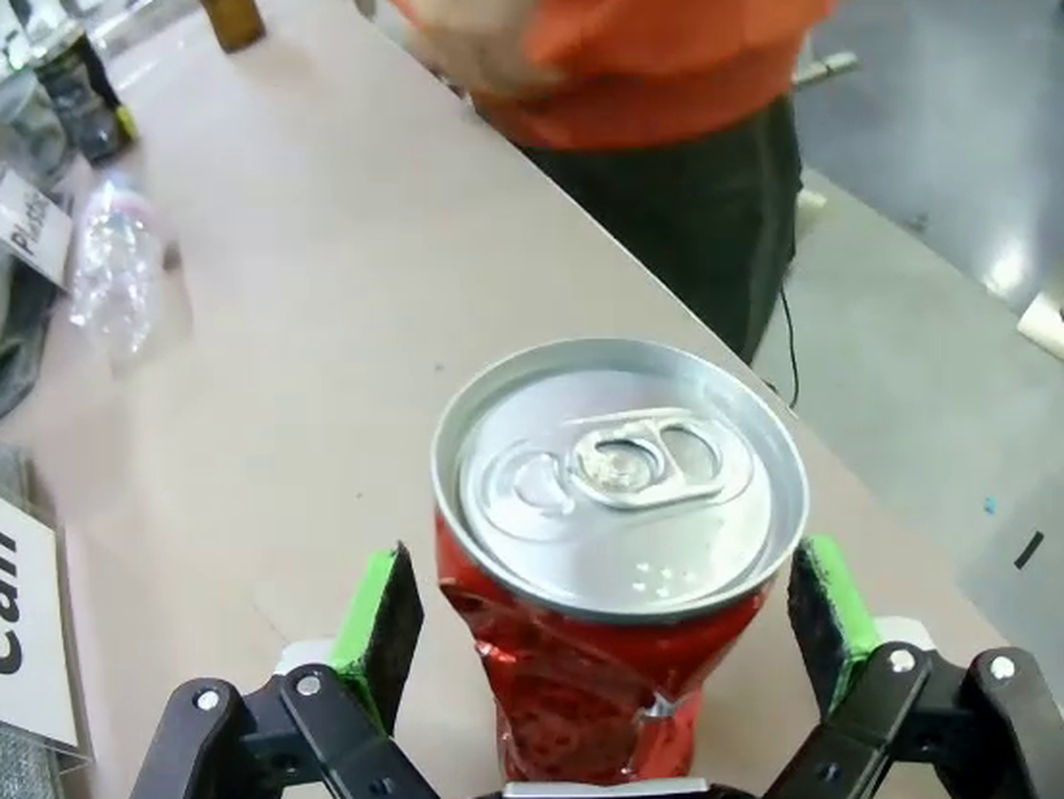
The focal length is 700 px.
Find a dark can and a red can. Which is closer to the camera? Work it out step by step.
Dark can: pixel (93, 116), depth ~ 47.0 cm
Red can: pixel (624, 497), depth ~ 9.2 cm
Comparison: 9.2 < 47.0
Closer: red can
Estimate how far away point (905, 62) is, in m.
2.127
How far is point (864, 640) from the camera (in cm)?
9.8
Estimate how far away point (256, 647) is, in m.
0.212
